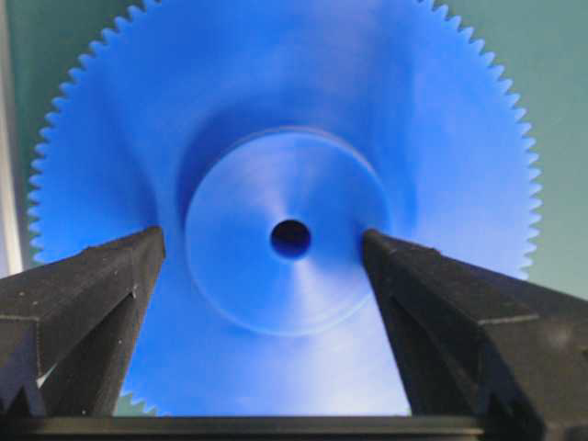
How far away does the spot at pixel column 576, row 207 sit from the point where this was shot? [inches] From where the picture was taken, the spot at pixel column 576, row 207 is about 7.6 in away.
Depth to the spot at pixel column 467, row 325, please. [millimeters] From the lens, the spot at pixel column 467, row 325 is about 95 mm away.
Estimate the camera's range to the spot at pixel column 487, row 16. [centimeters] The spot at pixel column 487, row 16 appears at a camera distance of 17.8 cm.
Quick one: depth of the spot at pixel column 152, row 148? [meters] The distance between the lens and the spot at pixel column 152, row 148 is 0.173 m.
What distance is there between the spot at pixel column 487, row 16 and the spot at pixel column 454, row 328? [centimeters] The 3D distance between the spot at pixel column 487, row 16 and the spot at pixel column 454, row 328 comes to 11.6 cm.
